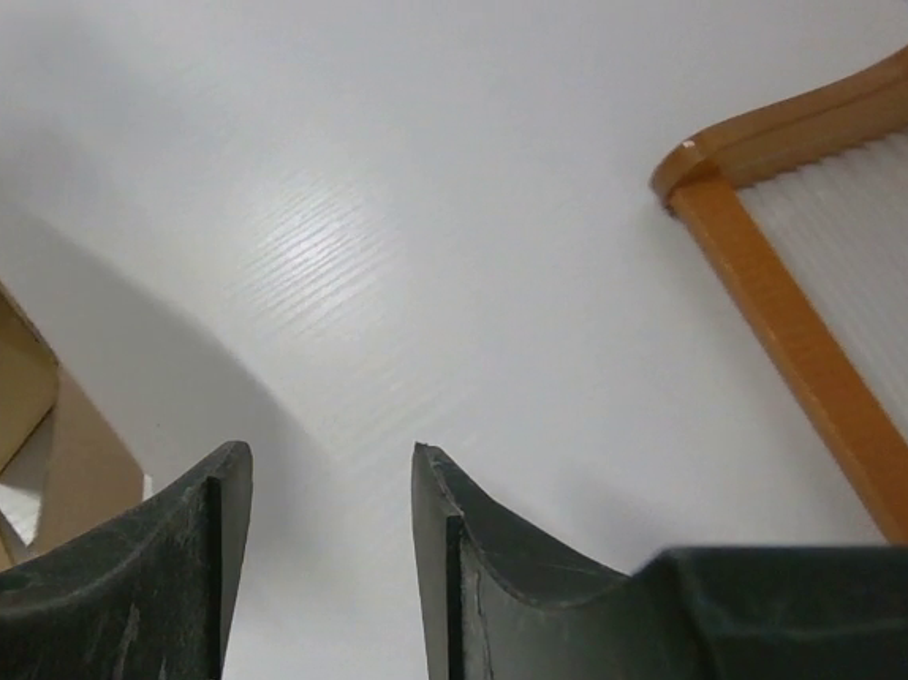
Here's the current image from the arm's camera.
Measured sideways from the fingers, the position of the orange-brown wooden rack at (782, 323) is 16 centimetres to the right.
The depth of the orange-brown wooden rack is 25 centimetres.
